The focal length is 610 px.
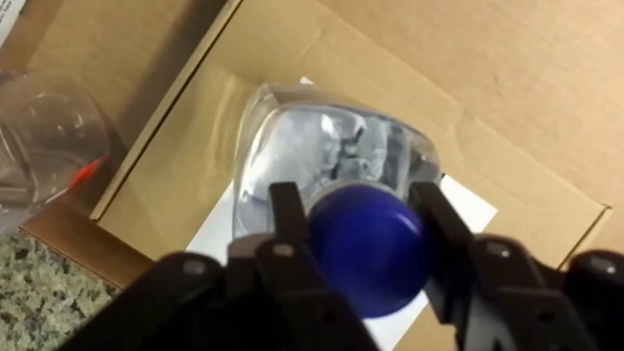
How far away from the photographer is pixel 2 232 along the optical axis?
8.49 inches

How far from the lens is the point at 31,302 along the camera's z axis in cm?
35.4

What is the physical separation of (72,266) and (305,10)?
20.0 cm

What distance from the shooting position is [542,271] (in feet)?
0.45

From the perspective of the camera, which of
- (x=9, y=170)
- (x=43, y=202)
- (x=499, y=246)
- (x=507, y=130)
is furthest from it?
(x=507, y=130)

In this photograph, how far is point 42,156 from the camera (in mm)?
228

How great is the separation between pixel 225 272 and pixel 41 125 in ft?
0.51

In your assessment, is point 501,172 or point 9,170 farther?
point 501,172

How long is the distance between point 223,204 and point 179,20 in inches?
4.12

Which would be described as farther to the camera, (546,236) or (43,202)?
(546,236)

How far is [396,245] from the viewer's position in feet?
0.49

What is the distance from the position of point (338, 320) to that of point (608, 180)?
1.049ft

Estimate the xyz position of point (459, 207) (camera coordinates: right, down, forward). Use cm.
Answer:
(7.7, 1.7, 33.6)

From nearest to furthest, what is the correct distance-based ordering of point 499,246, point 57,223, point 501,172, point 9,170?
point 499,246
point 9,170
point 57,223
point 501,172

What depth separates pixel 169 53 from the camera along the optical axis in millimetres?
333

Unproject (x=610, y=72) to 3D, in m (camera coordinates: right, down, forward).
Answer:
(0.165, -0.058, 0.359)

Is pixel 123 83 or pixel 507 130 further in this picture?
pixel 507 130

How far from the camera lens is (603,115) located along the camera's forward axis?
364 mm

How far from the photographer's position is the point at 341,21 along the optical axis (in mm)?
313

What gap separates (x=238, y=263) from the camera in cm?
13.0

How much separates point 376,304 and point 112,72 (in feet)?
0.78

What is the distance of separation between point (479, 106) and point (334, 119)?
167 mm

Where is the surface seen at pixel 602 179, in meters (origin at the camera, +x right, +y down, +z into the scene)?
(0.166, 0.002, 0.371)
